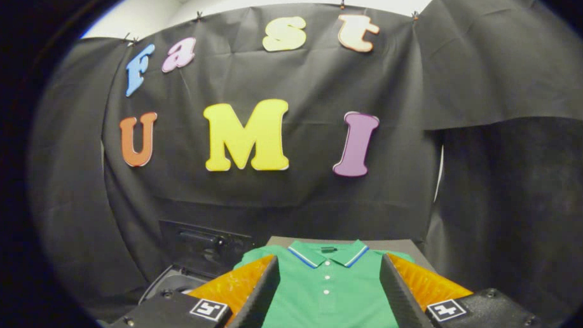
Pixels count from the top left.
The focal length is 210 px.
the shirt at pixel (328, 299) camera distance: 232 millimetres
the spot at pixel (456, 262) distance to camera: 470 millimetres
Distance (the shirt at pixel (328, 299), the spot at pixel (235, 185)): 653 millimetres
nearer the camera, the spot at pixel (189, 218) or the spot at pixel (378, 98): the spot at pixel (378, 98)
